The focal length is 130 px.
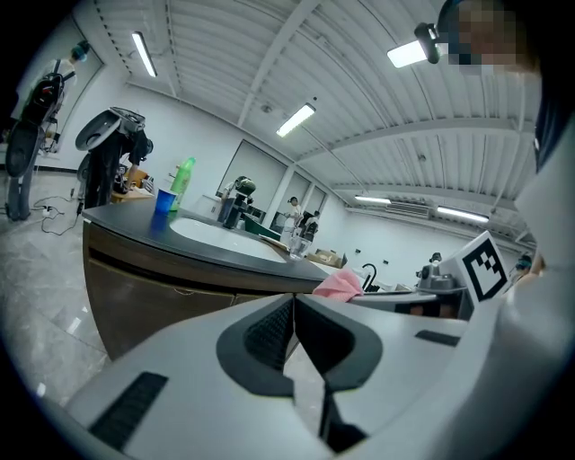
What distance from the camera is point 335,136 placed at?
234.7cm

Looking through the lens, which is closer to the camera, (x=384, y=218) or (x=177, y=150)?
(x=177, y=150)

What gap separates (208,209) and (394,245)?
5172mm

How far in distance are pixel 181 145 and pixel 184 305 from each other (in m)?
3.884

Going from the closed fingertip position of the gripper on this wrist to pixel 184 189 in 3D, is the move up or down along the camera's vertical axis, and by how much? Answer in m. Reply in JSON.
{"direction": "up", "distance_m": 0.222}

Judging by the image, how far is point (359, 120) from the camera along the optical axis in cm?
172.6

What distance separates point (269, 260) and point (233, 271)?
0.587 ft

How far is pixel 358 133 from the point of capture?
1.999 metres

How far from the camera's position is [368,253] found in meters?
4.085

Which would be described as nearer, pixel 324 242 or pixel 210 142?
pixel 210 142

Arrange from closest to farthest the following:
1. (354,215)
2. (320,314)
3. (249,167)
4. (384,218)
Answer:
1. (320,314)
2. (249,167)
3. (384,218)
4. (354,215)

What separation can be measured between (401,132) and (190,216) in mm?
2549

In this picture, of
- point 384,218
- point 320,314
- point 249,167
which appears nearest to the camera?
point 320,314

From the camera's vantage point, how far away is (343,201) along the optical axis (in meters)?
4.912

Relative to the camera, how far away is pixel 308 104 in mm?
1532

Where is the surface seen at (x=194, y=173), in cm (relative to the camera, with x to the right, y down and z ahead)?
(-233.6, -137.4, 279.6)

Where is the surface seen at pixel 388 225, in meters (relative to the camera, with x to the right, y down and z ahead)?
(3.185, -0.150, 3.818)

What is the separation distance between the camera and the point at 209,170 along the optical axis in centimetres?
297.5

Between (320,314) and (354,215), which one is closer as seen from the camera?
(320,314)

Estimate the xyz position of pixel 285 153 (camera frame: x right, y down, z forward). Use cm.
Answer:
(-12.9, -220.1, 359.1)

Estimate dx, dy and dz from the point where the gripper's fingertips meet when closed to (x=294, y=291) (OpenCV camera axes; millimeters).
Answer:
(7, 151, 315)

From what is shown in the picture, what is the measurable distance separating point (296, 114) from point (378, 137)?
135.8cm

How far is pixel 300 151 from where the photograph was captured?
344.4cm

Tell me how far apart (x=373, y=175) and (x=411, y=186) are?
97.0 cm

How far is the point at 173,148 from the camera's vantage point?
92.54 inches

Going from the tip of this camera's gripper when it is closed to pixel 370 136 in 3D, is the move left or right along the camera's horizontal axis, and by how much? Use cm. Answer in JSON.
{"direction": "right", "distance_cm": 134.1}

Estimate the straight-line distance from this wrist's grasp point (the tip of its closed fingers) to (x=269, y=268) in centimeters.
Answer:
27.2
